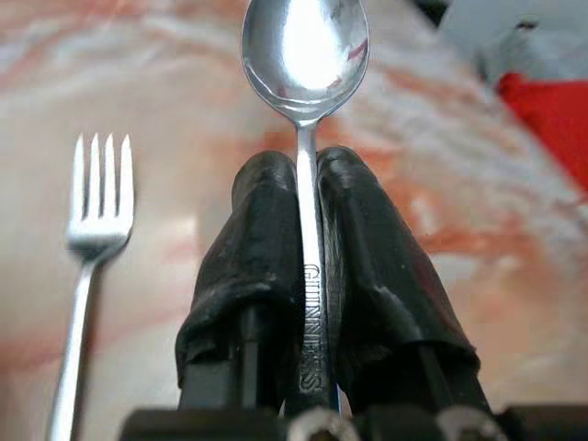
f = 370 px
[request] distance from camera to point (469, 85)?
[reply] about 302 mm
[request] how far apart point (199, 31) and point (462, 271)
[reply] about 253 mm
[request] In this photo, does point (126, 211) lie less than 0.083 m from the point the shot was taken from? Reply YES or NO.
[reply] NO
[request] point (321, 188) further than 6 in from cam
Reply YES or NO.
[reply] NO
